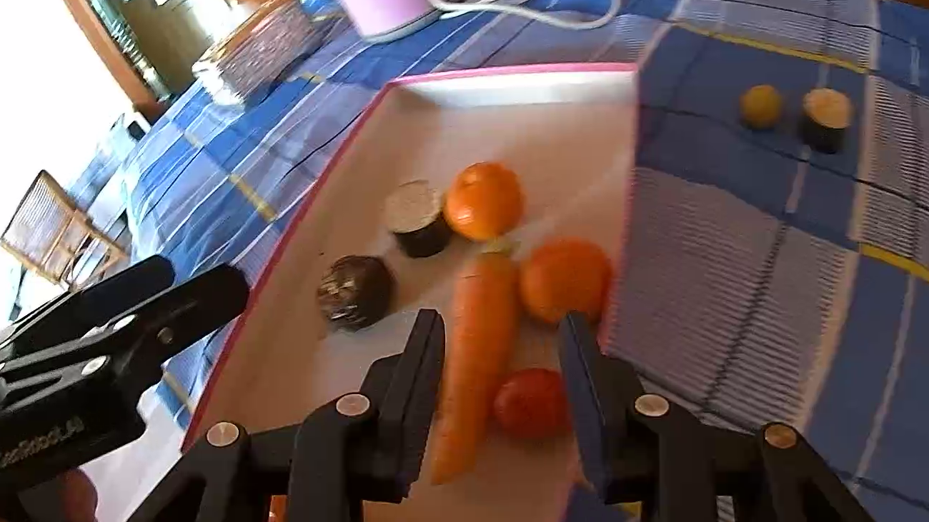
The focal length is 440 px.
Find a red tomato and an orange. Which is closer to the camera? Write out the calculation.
Red tomato: pixel (531, 410), depth: about 14.7 cm
Orange: pixel (483, 206), depth: about 21.2 cm
Depths: 14.7 < 21.2
Answer: red tomato
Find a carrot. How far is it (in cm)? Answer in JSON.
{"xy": [483, 329], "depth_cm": 17.2}
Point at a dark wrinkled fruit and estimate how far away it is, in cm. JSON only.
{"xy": [356, 290], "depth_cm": 20.6}
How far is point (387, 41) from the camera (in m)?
0.484
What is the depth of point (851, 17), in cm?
24.7
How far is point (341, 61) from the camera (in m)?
0.496
